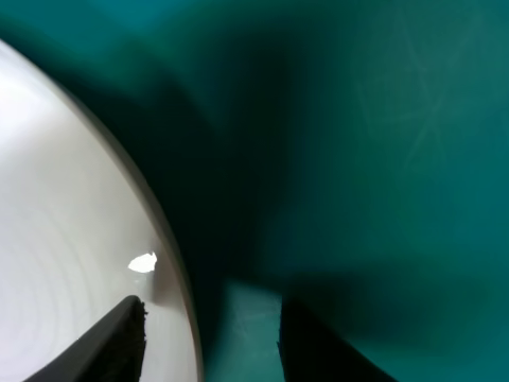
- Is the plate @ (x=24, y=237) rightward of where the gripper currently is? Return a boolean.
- false
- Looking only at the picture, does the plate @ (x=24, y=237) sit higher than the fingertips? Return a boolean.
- true
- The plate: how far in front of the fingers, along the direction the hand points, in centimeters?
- 1.5 cm
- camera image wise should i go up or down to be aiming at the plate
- up
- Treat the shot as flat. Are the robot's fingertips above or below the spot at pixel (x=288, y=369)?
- above
